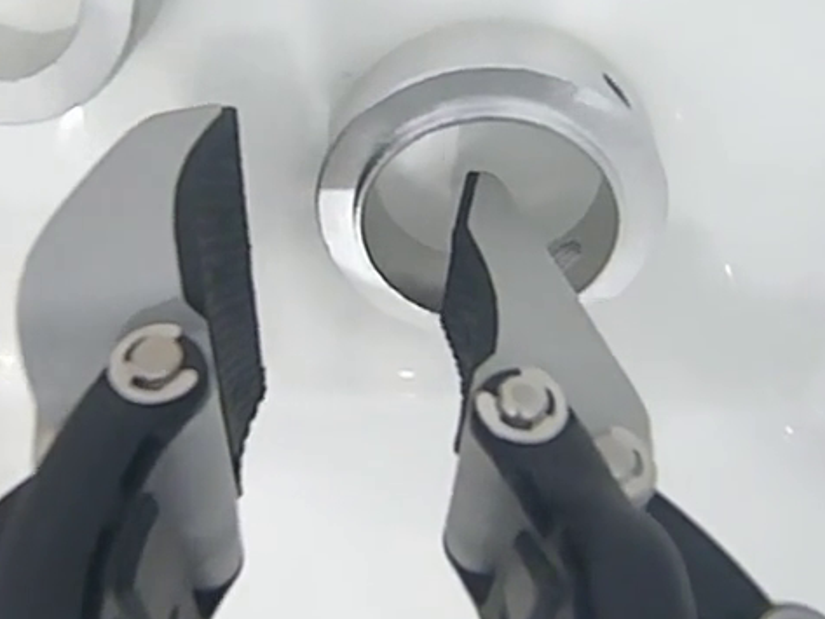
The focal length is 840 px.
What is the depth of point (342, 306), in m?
0.150
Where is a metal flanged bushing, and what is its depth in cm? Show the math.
Location: (511, 102)
Edge pixels: (318, 186), (657, 146)
Span in pixels = √((657 - 318)² + (186 - 146)²) = 341 px
Real span ≈ 4.7 cm
Depth = focal length × real span / span in pixels = 840 × 4.7 / 341 = 11.6 cm
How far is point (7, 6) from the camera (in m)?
0.122
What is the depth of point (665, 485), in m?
0.166
